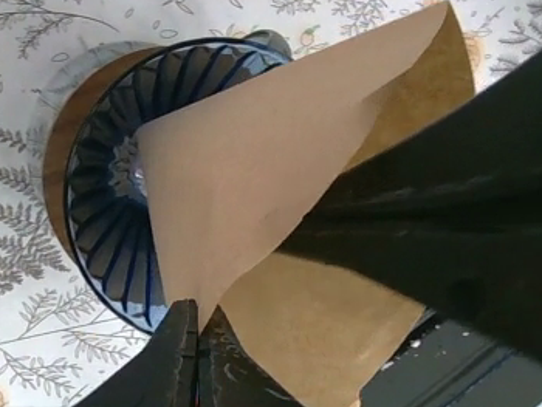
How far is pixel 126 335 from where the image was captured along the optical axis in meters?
0.343

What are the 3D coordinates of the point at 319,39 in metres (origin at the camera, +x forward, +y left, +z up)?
(0.367, -0.028, 0.097)

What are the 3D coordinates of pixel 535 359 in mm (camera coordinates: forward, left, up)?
(88, -37, -22)

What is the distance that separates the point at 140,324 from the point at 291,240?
2.46 inches

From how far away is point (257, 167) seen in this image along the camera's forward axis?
0.138 meters

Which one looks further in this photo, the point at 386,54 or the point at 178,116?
the point at 178,116

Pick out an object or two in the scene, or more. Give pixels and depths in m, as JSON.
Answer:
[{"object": "filter", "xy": [279, 167], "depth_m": 0.135}, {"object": "dripper", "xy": [99, 212], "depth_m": 0.178}]

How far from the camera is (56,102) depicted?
12.13 inches

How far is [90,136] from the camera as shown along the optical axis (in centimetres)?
16.9

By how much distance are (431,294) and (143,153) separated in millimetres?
107

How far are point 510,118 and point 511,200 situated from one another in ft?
0.042

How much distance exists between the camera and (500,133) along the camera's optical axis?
101 mm

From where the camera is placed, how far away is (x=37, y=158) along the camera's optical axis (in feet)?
1.010

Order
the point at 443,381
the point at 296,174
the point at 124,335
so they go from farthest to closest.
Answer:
the point at 443,381 → the point at 124,335 → the point at 296,174

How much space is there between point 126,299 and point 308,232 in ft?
0.219

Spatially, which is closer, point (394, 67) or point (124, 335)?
point (394, 67)

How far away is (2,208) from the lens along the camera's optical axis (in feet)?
0.996

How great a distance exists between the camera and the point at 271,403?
0.082 meters
